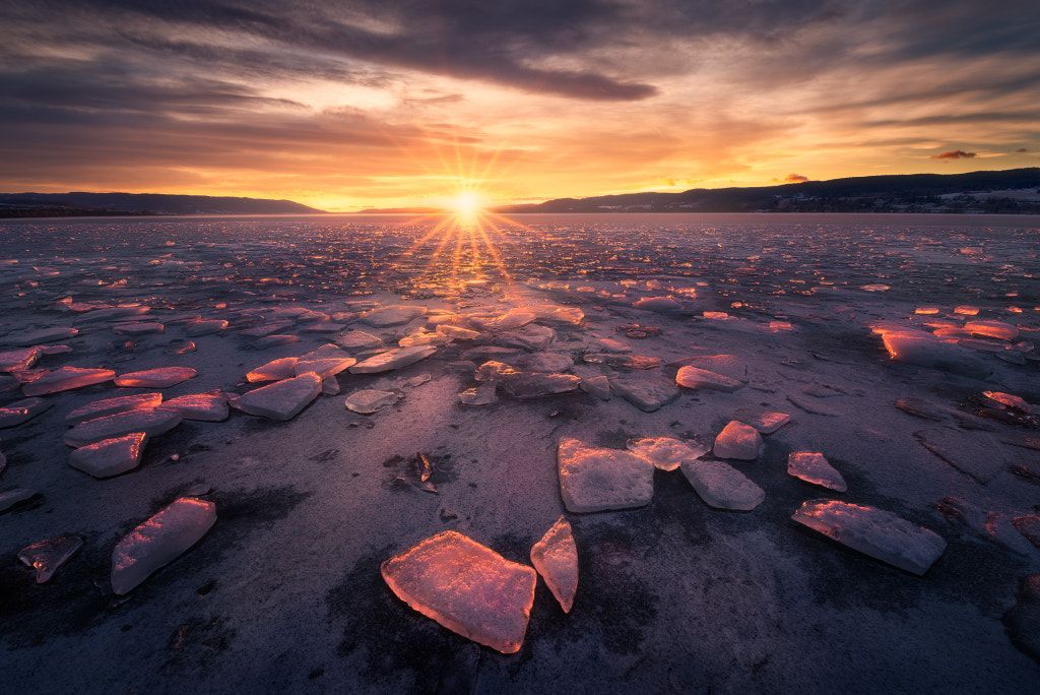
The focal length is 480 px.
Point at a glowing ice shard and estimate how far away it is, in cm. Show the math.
Position in the image: (873, 532)
Edges: (799, 508), (940, 555)
Span in the image = √((940 − 799)² + (555 − 508)²) = 149 px
Real span ≈ 32.0 cm
Distance = focal length × real span / span in the image = 480 × 32.0 / 149 = 103.1 cm
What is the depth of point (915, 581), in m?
0.953
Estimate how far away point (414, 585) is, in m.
0.928
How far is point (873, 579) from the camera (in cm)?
95.6
